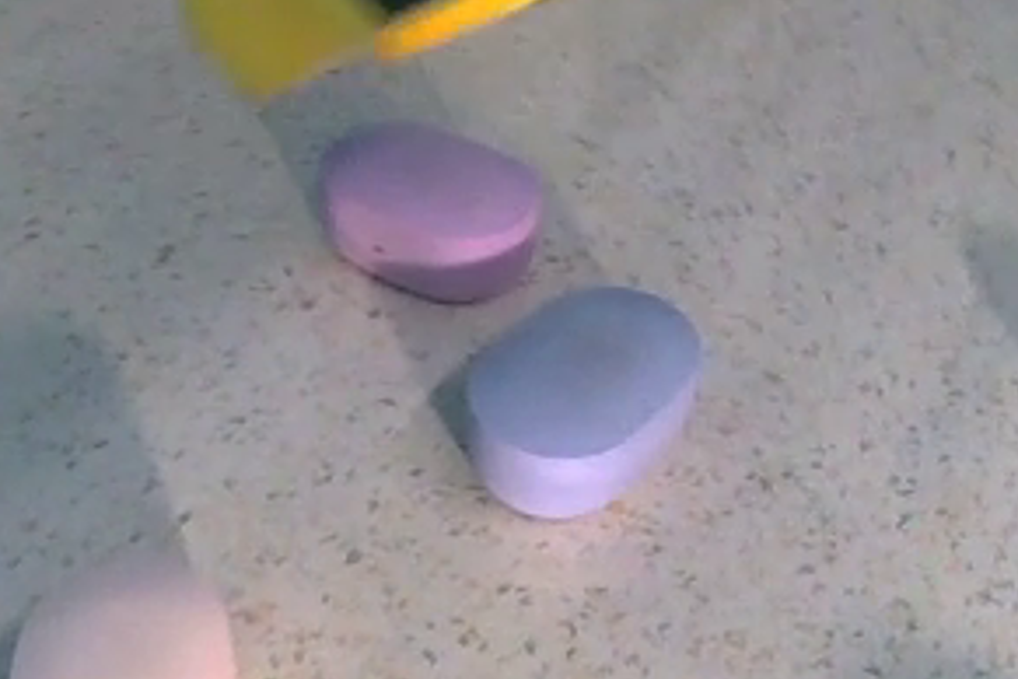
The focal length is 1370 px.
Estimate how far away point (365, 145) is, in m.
0.354
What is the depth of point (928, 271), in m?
0.356
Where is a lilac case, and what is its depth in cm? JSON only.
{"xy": [578, 397], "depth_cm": 28.9}
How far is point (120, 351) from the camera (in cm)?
33.9
